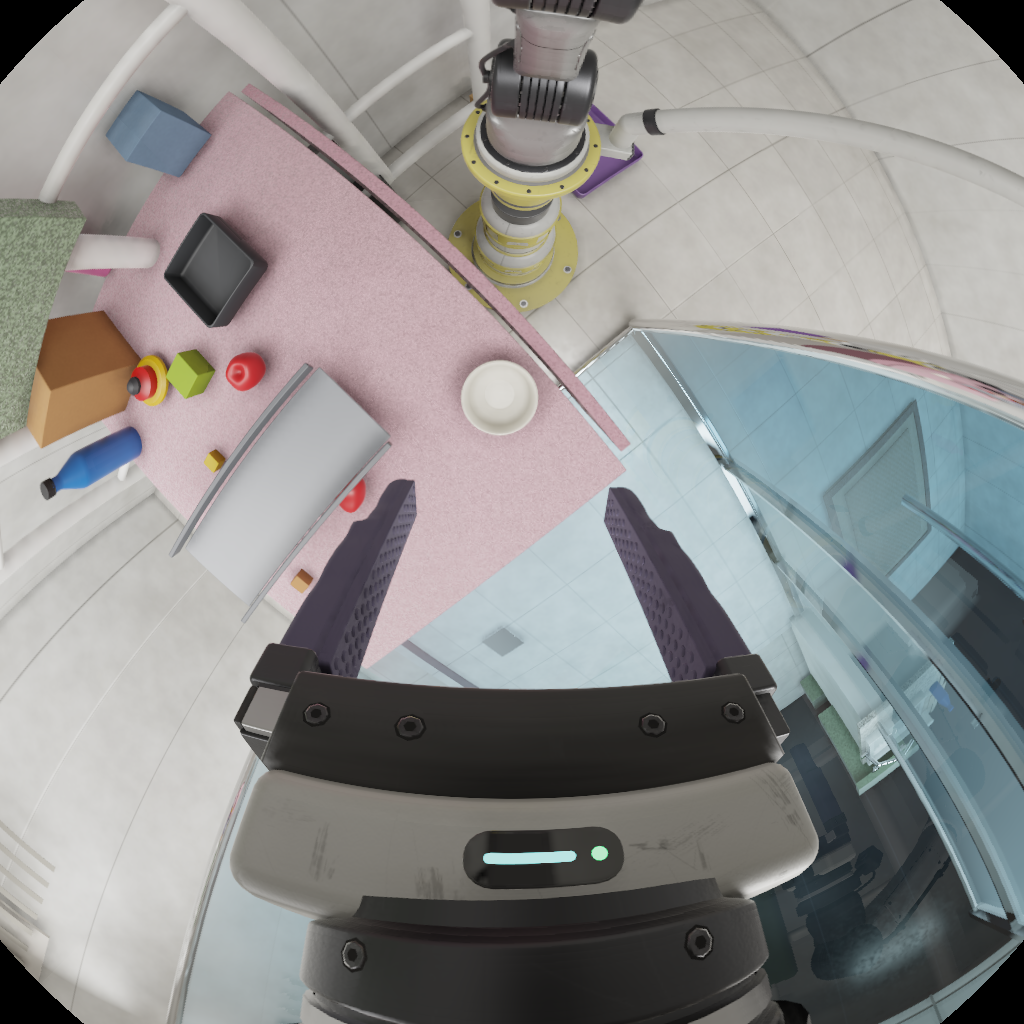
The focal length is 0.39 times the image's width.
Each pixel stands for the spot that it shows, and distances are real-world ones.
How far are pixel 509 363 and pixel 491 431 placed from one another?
9.4 centimetres

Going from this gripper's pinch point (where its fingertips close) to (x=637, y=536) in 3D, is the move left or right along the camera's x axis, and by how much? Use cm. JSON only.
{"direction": "right", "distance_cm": 4.2}

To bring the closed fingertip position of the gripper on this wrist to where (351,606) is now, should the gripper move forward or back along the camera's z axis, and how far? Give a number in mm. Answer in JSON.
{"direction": "back", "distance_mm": 77}

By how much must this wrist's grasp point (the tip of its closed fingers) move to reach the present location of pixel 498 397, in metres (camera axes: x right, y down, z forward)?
(-0.019, -0.153, 0.370)

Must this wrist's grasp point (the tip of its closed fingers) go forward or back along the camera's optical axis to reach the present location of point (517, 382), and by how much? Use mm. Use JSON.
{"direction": "forward", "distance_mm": 357}

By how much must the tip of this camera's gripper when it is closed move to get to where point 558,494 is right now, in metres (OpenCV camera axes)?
(0.071, -0.022, 0.445)

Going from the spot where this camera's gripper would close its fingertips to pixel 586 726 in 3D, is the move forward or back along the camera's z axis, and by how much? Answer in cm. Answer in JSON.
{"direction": "back", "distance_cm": 11.4}

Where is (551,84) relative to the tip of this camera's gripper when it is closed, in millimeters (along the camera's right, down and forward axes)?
(33, -352, 29)

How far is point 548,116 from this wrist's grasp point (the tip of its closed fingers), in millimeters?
360

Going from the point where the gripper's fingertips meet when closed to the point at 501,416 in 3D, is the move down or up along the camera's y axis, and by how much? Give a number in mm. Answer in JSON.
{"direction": "up", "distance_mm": 127}

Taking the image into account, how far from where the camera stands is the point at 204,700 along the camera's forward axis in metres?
1.142

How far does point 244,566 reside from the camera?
0.505 meters

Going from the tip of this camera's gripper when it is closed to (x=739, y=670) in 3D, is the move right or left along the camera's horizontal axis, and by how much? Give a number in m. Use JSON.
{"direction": "right", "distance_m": 0.049}

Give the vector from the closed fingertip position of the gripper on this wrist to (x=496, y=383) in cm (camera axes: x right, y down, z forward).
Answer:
(-2.1, -17.0, 36.1)

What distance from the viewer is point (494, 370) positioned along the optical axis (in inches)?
20.25

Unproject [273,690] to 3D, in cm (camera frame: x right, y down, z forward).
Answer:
(-4.6, 3.4, 6.3)

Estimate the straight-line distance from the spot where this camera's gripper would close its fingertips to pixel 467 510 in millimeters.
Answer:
458

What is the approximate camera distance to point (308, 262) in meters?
0.441

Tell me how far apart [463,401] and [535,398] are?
3.69 inches

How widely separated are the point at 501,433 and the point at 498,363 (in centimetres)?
9.4
